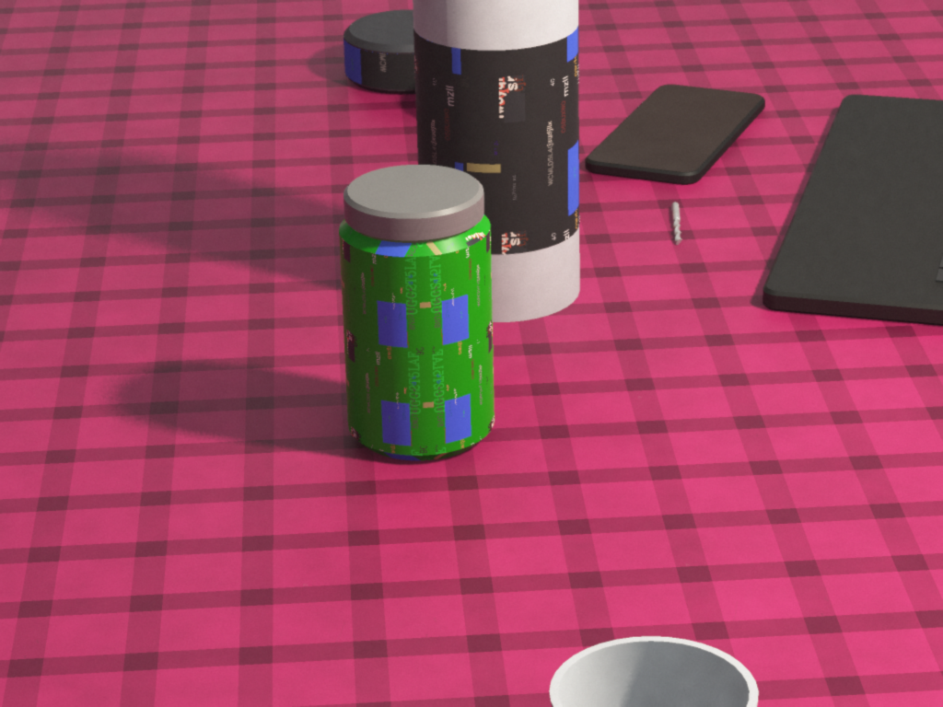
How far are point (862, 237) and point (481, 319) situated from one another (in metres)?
0.320

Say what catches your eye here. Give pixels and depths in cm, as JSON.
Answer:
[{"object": "phone", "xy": [675, 134], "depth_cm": 165.0}]

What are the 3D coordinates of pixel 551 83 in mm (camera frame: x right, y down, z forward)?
(42, -142, 1370)

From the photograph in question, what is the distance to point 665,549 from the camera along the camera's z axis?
3.898 ft

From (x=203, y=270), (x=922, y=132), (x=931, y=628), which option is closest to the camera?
(x=931, y=628)

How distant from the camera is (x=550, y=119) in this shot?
1.378 metres

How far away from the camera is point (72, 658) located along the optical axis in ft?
3.655

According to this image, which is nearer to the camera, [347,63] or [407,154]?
[407,154]

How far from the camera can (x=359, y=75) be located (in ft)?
5.768

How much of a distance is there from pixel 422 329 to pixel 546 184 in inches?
7.30

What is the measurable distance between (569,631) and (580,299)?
0.351 meters

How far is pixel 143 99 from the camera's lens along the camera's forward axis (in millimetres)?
1756

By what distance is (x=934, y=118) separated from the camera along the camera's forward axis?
1656mm

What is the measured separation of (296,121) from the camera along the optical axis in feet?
5.612

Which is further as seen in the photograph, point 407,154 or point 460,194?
point 407,154

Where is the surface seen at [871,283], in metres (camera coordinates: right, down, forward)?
(0.219, -0.038, 1.424)

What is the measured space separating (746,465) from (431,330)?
0.167 meters

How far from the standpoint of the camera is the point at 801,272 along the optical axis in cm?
143.9
